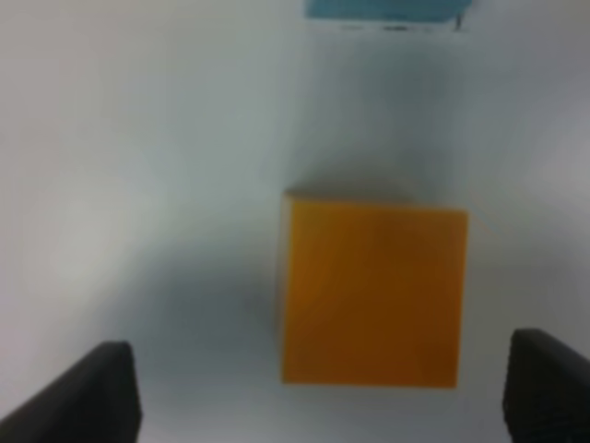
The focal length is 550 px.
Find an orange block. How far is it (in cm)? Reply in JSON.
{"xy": [371, 279], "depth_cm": 11.5}
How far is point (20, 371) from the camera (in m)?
0.146
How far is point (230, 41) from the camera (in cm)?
14.5
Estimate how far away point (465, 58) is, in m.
0.151
